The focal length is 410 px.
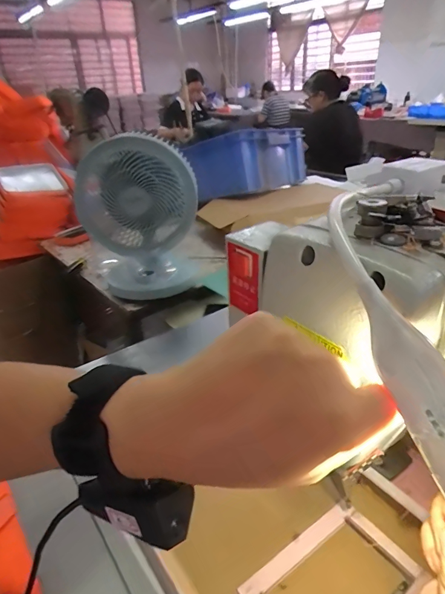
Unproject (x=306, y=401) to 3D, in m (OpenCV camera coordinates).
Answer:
(0.037, 0.045, 0.178)

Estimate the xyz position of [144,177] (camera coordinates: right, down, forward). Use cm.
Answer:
(-14.2, -21.7, 74.3)

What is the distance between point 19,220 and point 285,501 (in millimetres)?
1069

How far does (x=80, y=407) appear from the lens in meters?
0.21

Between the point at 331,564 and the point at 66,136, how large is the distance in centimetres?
211.6

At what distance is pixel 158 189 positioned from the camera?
0.77 meters

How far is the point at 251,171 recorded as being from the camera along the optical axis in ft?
3.91

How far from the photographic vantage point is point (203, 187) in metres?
1.16

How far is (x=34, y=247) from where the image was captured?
1.19m

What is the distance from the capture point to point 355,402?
17.6 centimetres

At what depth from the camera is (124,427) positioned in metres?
0.20

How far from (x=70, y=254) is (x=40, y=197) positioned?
25.0cm

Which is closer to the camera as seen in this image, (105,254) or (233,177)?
(105,254)

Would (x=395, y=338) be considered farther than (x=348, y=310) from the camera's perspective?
No

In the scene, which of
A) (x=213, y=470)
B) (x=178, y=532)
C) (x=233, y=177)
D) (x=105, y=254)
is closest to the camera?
(x=213, y=470)

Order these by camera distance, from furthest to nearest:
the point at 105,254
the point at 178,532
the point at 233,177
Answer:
1. the point at 233,177
2. the point at 105,254
3. the point at 178,532

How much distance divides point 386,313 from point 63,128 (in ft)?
6.92

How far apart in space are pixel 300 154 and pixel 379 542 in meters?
1.17

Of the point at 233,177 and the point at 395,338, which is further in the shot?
the point at 233,177

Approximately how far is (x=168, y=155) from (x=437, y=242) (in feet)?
1.94

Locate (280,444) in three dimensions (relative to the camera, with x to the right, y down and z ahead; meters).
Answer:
(0.026, 0.065, 0.179)

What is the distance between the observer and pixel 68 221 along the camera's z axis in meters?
1.23

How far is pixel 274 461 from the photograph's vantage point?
180 millimetres
